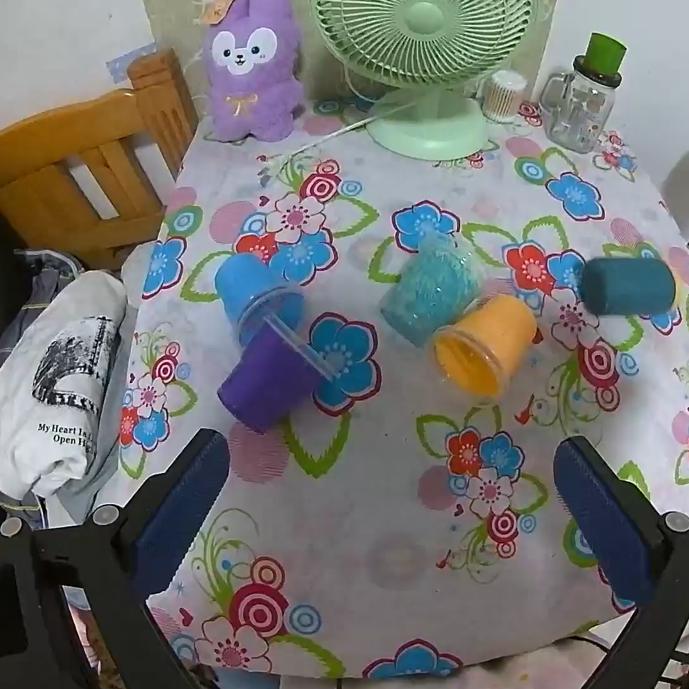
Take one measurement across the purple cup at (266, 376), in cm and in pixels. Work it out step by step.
Real size ≈ 5.8 cm
Opposite edges: (242, 354), (297, 404)
Apparent size = √((297 - 242)² + (404 - 354)²) = 74 px
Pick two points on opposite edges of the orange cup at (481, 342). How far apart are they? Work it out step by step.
Real size ≈ 9.0 cm
Opposite edges: (457, 385), (508, 295)
Apparent size = √((508 - 457)² + (385 - 295)²) = 103 px
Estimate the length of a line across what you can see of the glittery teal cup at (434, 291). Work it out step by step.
Real size ≈ 6.1 cm
Opposite edges: (403, 270), (463, 310)
Apparent size = √((463 - 403)² + (310 - 270)²) = 72 px
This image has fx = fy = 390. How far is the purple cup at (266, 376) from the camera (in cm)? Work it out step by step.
Distance = focal length · real size / apparent size = 390 · 5.8 / 74 = 30.6 cm
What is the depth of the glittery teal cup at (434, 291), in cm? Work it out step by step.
Distance = focal length · real size / apparent size = 390 · 6.1 / 72 = 33.0 cm
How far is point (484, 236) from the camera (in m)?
0.42
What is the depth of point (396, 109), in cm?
46.9
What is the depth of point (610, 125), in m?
0.56
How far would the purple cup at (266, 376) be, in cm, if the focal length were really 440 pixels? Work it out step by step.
Distance = focal length · real size / apparent size = 440 · 5.8 / 74 = 34.5 cm
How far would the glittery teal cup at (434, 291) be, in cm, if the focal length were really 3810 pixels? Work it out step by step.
Distance = focal length · real size / apparent size = 3810 · 6.1 / 72 = 322.8 cm
